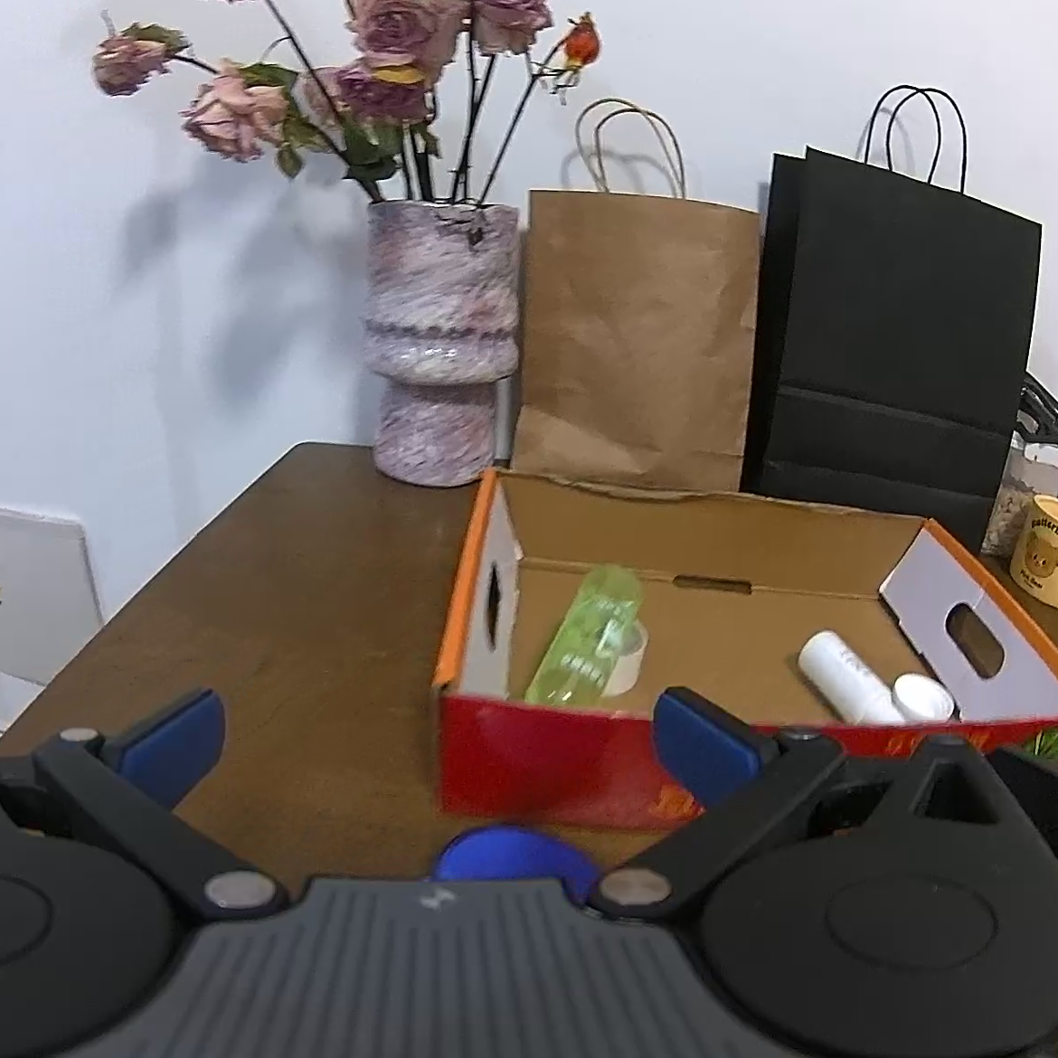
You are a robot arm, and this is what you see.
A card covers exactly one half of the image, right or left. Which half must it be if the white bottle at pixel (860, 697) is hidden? Right
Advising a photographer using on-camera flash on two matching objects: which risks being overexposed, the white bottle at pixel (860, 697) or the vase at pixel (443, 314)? The white bottle
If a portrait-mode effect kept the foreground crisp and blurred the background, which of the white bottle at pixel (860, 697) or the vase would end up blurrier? The vase
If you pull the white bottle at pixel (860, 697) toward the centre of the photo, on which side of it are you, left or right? Left
